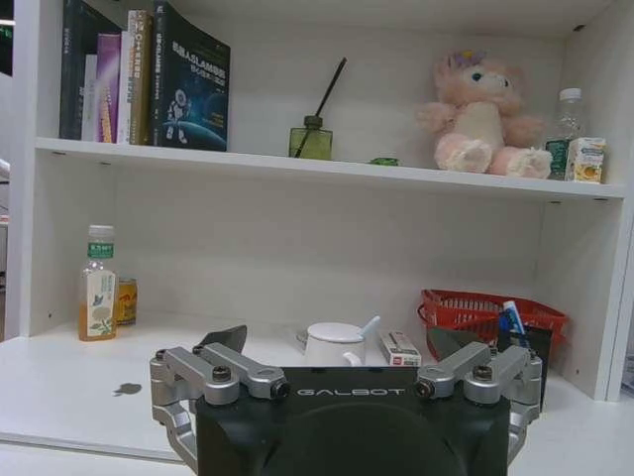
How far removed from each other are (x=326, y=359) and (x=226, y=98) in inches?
23.42

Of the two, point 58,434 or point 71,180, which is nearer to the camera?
point 58,434

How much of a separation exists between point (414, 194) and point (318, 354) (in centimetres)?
45.5

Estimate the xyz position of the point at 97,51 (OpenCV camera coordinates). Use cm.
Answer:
(-41.2, -36.0, 71.8)

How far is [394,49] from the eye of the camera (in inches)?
32.21

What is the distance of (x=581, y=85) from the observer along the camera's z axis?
72.8 centimetres

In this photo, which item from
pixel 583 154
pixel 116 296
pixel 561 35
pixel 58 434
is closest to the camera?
pixel 58 434

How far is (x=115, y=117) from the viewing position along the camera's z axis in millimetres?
695

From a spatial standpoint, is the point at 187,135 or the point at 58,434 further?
the point at 187,135

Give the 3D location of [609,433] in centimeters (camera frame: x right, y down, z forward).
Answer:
(38.7, 25.1, 51.9)

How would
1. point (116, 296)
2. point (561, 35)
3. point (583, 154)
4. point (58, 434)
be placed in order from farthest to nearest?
point (561, 35)
point (116, 296)
point (583, 154)
point (58, 434)

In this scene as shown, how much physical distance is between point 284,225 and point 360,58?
1.282 ft

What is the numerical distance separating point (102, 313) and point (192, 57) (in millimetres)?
499

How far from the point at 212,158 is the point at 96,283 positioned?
0.303 metres

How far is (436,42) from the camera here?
2.666 feet

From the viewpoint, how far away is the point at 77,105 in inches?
27.58

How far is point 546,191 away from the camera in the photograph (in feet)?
2.010

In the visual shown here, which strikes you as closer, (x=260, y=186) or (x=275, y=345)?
(x=275, y=345)

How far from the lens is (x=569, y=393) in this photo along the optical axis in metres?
0.640

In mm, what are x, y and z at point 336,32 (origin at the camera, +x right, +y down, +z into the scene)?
(36, -449, 819)

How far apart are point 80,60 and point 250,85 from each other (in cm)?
31.4

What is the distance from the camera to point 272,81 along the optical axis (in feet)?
2.743

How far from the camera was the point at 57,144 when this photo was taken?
63.6 centimetres
